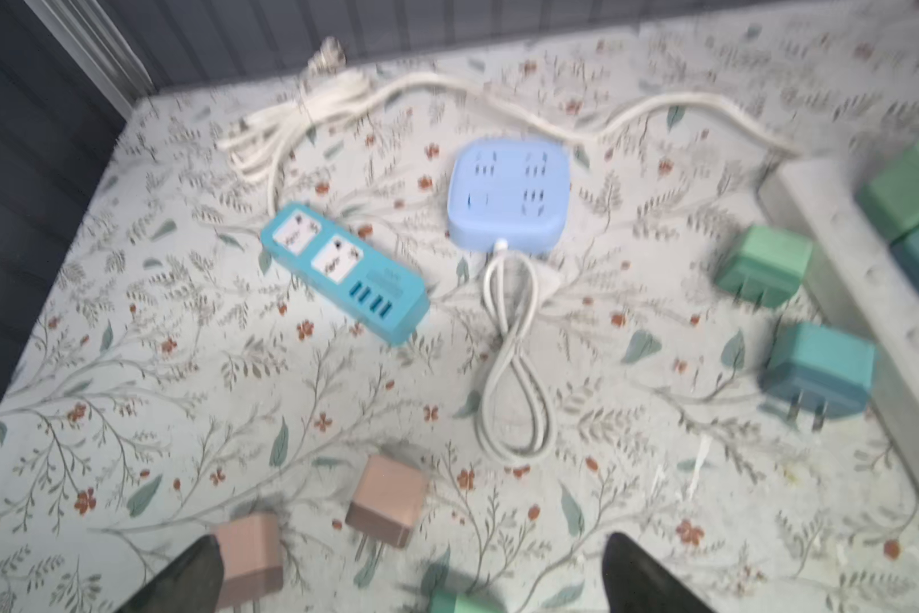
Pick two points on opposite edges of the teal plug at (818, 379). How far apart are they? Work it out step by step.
True span ≈ 5.0 cm
Endpoints: (807, 409), (837, 331)
Span in the image = √((837 - 807)² + (409 - 331)²) = 84 px
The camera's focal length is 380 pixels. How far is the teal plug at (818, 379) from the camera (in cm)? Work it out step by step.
Depth = focal length × true span / span in the image = 380 × 5.0 / 84 = 22.6 cm
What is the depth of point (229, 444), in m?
0.300
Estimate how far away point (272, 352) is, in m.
0.327
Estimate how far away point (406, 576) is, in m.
0.247
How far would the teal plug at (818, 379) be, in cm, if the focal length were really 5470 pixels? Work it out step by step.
Depth = focal length × true span / span in the image = 5470 × 5.0 / 84 = 325.6 cm
